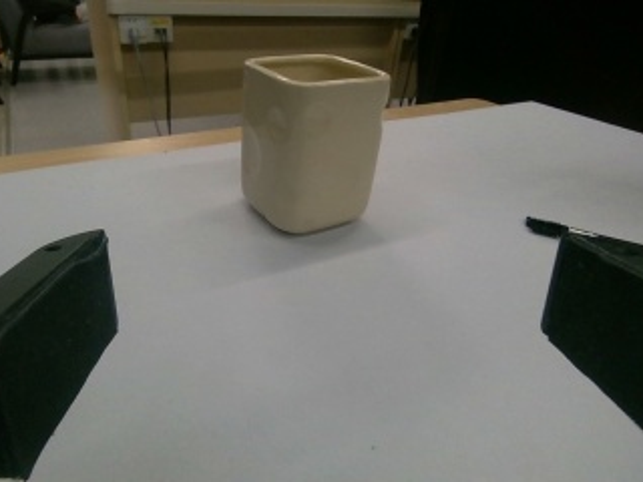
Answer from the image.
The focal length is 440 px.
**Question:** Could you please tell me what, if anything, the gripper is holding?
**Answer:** The gripper isn't holding anything; its jaws are open and empty.

**Question:** Camera-to-point at (71, 75) range (cm)?
**Answer:** 330.7

**Question:** What's the additional depth of the point at (218, 344) compared with the point at (264, 460) (cm)?
**Answer:** 4.7

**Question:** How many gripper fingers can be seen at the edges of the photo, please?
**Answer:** Two gripper fingers.

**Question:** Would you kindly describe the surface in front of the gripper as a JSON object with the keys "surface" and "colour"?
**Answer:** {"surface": "table top", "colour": "white"}

**Question:** Please compare the point at (445, 378) and the point at (143, 145) and say which is nearer to the camera.
**Answer:** point at (445, 378)

**Question:** which one is more distant the point at (133, 408) or the cup at (314, 141)
**Answer:** cup at (314, 141)

